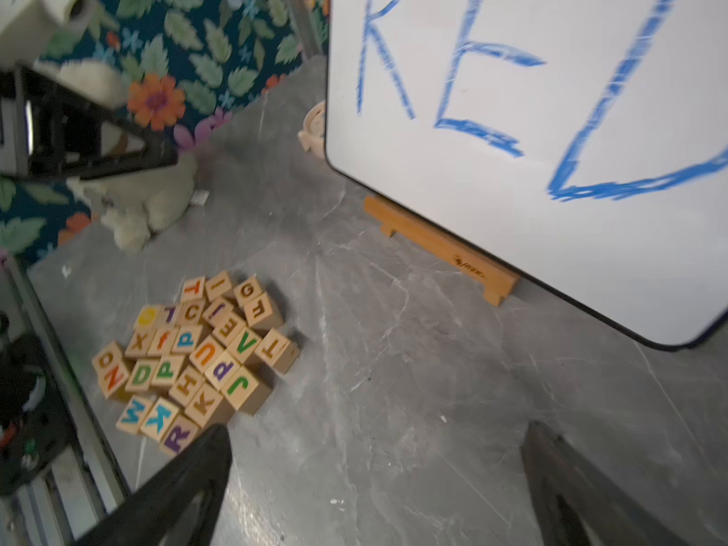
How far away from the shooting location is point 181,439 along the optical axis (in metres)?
0.301

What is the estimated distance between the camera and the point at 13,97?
187 millimetres

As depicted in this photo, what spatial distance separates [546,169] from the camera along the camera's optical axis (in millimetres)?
228

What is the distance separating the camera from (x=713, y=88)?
158 mm

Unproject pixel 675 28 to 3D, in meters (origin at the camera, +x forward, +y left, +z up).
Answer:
(0.160, -0.168, 0.123)

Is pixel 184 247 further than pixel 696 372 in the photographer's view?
Yes

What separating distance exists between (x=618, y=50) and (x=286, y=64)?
0.751 metres

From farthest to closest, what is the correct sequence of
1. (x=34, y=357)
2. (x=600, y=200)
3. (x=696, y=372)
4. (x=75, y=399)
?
(x=34, y=357), (x=75, y=399), (x=696, y=372), (x=600, y=200)

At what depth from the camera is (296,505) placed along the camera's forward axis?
0.277 metres

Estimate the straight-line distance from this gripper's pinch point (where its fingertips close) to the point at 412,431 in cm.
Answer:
21.7

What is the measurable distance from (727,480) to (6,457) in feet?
2.199

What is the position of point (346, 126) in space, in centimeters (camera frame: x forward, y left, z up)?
(35.7, 2.1, 16.1)

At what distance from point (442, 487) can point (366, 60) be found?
379mm

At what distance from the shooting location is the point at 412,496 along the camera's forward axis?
263 mm

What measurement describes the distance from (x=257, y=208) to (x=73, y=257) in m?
0.334

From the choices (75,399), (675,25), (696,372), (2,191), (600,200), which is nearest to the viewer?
(675,25)

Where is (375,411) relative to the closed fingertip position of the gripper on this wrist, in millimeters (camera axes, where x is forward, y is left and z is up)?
(208, -10, -78)

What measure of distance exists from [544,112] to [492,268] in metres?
0.129

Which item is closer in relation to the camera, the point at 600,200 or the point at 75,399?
the point at 600,200

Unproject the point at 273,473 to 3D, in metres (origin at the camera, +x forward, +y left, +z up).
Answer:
(0.294, 0.085, -0.176)

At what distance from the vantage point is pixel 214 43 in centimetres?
62.4

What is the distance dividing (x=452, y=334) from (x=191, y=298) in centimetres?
32.2

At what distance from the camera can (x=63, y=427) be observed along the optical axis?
34.7 centimetres

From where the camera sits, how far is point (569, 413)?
27.1cm

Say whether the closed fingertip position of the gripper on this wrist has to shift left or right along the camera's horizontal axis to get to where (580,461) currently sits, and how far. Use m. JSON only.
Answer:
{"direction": "right", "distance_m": 0.051}

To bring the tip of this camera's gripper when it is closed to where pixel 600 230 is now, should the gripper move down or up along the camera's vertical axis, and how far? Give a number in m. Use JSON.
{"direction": "up", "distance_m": 0.077}
